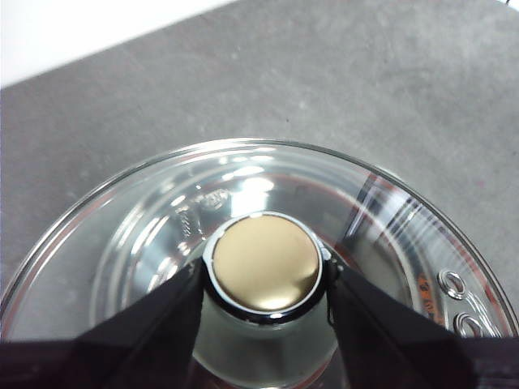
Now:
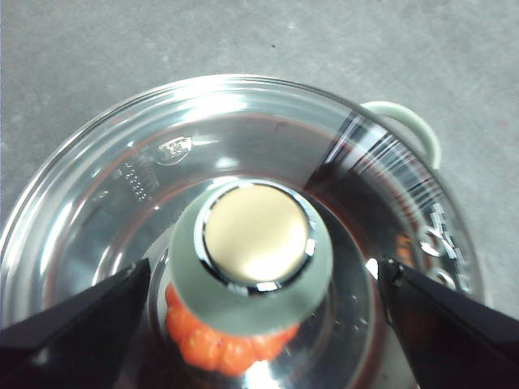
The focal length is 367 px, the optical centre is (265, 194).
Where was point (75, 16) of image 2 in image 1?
[131, 97]
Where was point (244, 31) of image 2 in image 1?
[264, 108]
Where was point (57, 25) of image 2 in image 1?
[117, 103]
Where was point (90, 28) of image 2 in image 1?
[143, 106]
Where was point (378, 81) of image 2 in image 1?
[373, 148]
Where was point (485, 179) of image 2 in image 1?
[466, 228]
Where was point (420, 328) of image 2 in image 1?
on the gripper
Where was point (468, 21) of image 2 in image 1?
[448, 100]
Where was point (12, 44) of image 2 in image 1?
[81, 117]
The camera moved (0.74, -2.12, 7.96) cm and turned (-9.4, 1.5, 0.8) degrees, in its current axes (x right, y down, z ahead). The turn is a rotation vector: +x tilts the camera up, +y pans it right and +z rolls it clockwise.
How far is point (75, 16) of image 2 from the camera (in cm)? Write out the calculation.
Same point in image 1: (131, 97)
Lens distortion: small
Corrected for the turn = (131, 97) rotated by (9.4, -1.5, -0.8) degrees = (110, 30)
Parallax in x = 110 - 75 = 35 px
Pixels from centre = 110 - 265 = -155 px
Depth = (focal length · move right - pixels from centre · move ahead) / parallax = (367 · 0.74 - (-155) · 7.96) / 35 = (271.58 - (-1233.8)) / 35 = 1505.38 / 35 = 43.0 cm
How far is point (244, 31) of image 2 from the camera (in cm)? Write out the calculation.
Same point in image 1: (264, 108)
Lens distortion: small
Corrected for the turn = (264, 108) rotated by (9.4, -1.5, -0.8) degrees = (252, 41)
Parallax in y = 41 - 31 = 10 px
Pixels from centre = 41 - 194 = -153 px
Depth = (focal length · move down - pixels from centre · move ahead) / parallax = (367 · (-2.12) - (-153) · 7.96) / 10 = (-778.04 - (-1217.88)) / 10 = 439.84 / 10 = 44.0 cm
